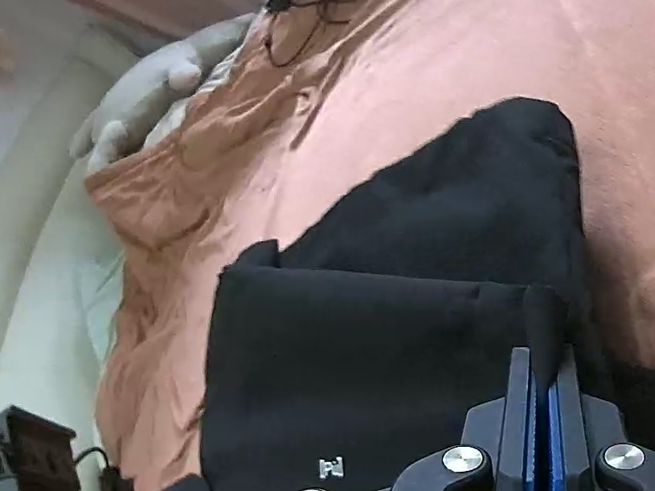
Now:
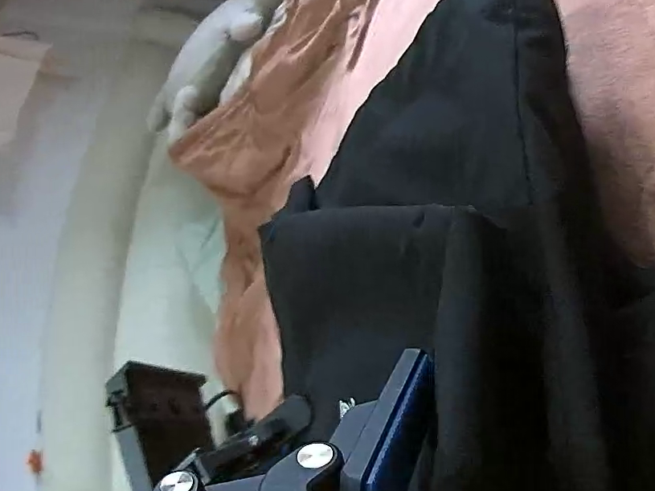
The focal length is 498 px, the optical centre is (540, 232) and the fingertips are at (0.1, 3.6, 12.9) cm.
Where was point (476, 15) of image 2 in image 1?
[520, 134]
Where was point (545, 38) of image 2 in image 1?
[575, 168]
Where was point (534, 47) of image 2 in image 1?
[571, 173]
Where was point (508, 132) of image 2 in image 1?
[548, 237]
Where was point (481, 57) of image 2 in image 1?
[520, 170]
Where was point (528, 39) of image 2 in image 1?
[568, 166]
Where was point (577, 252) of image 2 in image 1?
[601, 341]
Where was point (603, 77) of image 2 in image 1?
[592, 206]
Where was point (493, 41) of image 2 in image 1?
[537, 160]
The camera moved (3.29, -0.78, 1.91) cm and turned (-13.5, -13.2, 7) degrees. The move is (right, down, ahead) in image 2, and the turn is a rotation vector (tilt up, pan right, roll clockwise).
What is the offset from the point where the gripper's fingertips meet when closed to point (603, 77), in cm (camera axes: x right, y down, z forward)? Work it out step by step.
In image 1: (592, 206)
Lens distortion: small
Corrected for the turn = (592, 206) rotated by (13.5, 13.2, -7) degrees = (707, 65)
Shift in x = 707 - 603 = 104 px
Pixels from centre = 707 - 540 = 167 px
Depth = (focal length * move right - pixels from centre * move ahead) / shift = (498 * 3.29 - 167 * 1.91) / 104 = (1638.42 - 318.97) / 104 = 1319.45 / 104 = 12.7 cm
Right of the camera: about 1.7 cm
Down from the camera: about -4.1 cm
From the fingertips = (right, down, depth) - fingertips = (1.7, -4.1, 12.7) - (0.1, 3.6, 12.9) = (1.6, -7.7, -0.2) cm
Between the fingers? no
